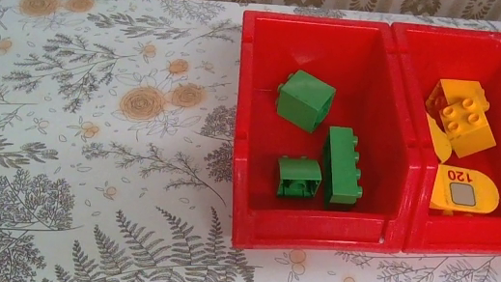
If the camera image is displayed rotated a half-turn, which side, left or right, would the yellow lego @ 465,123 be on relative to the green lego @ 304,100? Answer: left
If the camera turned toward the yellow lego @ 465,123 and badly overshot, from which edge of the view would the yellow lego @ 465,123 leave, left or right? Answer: left
